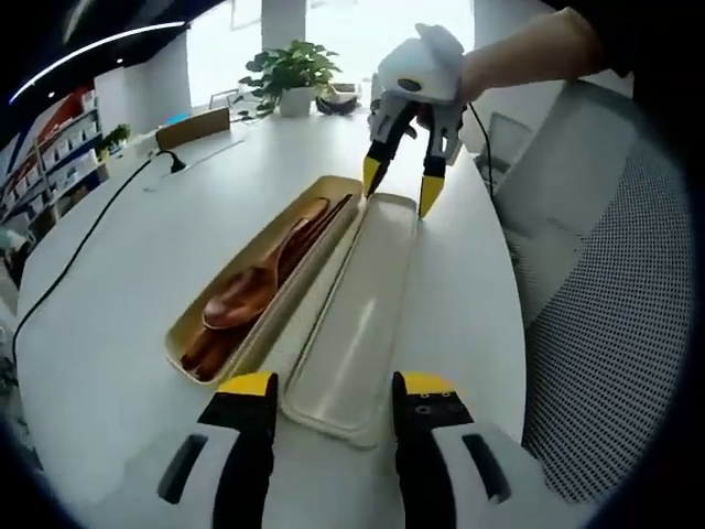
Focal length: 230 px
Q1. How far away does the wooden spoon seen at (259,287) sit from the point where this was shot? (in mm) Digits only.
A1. 141

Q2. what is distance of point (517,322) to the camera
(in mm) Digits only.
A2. 144

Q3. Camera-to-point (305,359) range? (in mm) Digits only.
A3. 128

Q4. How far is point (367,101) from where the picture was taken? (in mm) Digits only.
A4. 1094

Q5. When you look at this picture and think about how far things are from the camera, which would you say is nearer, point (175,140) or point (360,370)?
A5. point (360,370)

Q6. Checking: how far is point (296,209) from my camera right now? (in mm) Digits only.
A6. 214

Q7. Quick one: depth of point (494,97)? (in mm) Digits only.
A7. 1311

